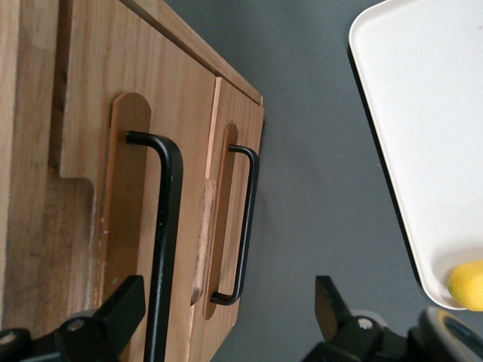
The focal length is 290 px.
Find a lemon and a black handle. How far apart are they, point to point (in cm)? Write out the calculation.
Lemon: at (465, 280), depth ≈ 31.5 cm
Black handle: at (219, 298), depth ≈ 31.0 cm
Offset in the image plane ≈ 26.9 cm
Depth offset = 31.5 - 31.0 = 0.5 cm
Straight-line distance = √(offset in the image plane² + depth offset²) = √(26.9² + 0.5²) = 26.9 cm
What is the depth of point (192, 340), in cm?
28.7
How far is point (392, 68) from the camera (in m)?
0.36
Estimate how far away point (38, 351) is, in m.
0.09
